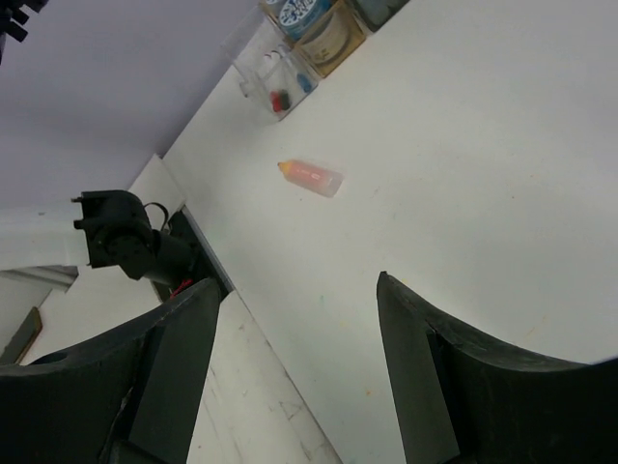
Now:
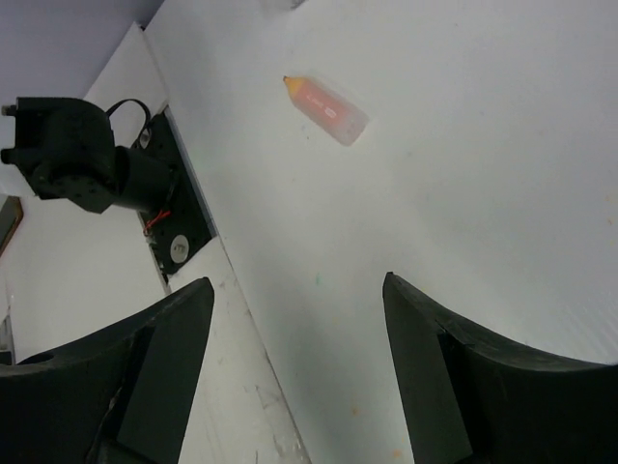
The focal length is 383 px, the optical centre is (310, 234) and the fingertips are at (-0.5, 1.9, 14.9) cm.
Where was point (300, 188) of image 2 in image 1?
[299, 234]
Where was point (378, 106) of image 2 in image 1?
[349, 167]
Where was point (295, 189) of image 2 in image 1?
[296, 236]
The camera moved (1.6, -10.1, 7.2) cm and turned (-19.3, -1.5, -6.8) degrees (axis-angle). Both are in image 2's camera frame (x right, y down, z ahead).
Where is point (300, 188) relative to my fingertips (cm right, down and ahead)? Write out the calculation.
Match in image 1: (299, 234)
Lens distortion: small
Without the rotation = (299, 234) rotated by (19.3, 1.5, 6.8) degrees = (317, 99)
Shift in y = 99 - 188 = -89 px
Pixels from centre = 99 - 234 = -135 px
Depth = (focal length · move down - pixels from centre · move ahead) / shift = (383 · (-10.1) - (-135) · 7.2) / (-89) = (-3868.3 - (-972)) / (-89) = -2896.3 / (-89) = 32.5 cm
Right of the camera = (x - centre x) · depth / focal length = (300 - 310) · 32.5 / 383 = -0.8 cm
Down from the camera = (y - centre y) · depth / focal length = (188 - 234) · 32.5 / 383 = -3.9 cm
From the fingertips = (right, down, depth) - fingertips = (-0.8, -3.9, 32.5) - (-0.5, 1.9, 14.9) = (-0.3, -5.8, 17.6) cm
Would the fingertips close on that exact spot? no
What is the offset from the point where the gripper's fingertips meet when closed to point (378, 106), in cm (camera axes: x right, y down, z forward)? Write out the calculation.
Match in image 1: (349, 167)
Lens distortion: small
Without the rotation = (349, 167) rotated by (19.3, 1.5, 6.8) degrees = (382, 26)
Shift in y = 26 - 106 = -80 px
Pixels from centre = 26 - 234 = -208 px
Depth = (focal length · move down - pixels from centre · move ahead) / shift = (383 · (-10.1) - (-208) · 7.2) / (-80) = (-3868.3 - (-1497.6)) / (-80) = -2370.7 / (-80) = 29.6 cm
Right of the camera = (x - centre x) · depth / focal length = (378 - 310) · 29.6 / 383 = 5.3 cm
Down from the camera = (y - centre y) · depth / focal length = (106 - 234) · 29.6 / 383 = -9.9 cm
From the fingertips = (right, down, depth) - fingertips = (5.3, -9.9, 29.6) - (-0.5, 1.9, 14.9) = (5.8, -11.8, 14.7) cm
Would the fingertips close on that exact spot? no
